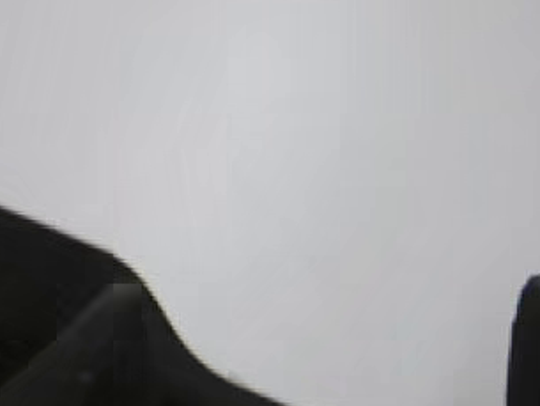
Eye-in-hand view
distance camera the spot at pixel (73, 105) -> Its depth is about 338 mm.
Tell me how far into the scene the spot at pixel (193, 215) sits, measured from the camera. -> The spot at pixel (193, 215) sits about 324 mm away.
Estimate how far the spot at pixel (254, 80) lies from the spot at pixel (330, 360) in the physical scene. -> Straight line: 109 mm.
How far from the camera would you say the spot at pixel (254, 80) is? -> 332 mm from the camera.
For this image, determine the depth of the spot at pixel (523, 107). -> It's about 318 mm away.
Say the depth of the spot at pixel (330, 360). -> That's 307 mm.
